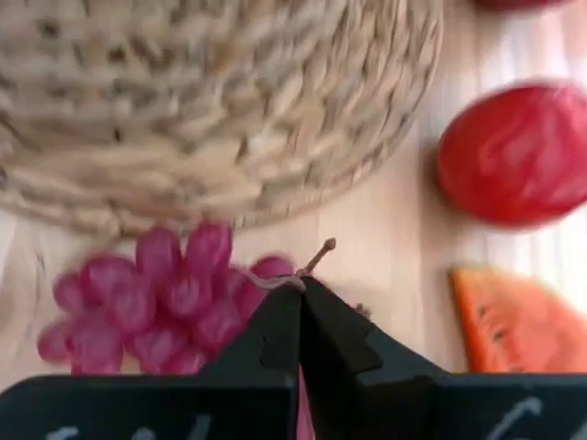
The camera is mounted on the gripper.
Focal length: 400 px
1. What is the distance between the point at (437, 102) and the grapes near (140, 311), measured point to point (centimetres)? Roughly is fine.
22
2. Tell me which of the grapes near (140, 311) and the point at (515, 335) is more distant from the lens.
point at (515, 335)
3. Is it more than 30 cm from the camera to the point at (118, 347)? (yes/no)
No.
